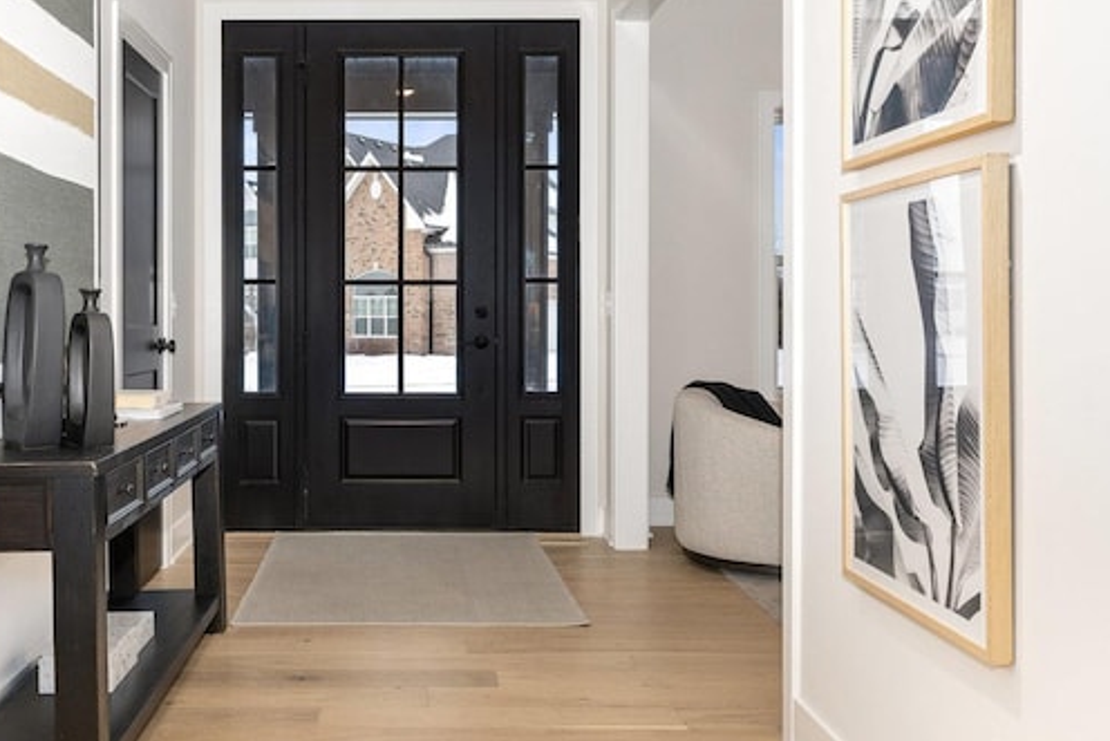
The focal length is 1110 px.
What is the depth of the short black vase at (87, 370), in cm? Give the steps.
Edges: (90, 288), (90, 452)
True size ≈ 37.1 cm
Size in pixels = 452 − 288 = 164 px
Depth = focal length × true size ÷ size in pixels = 1110 × 37.1 ÷ 164 = 251.1 cm
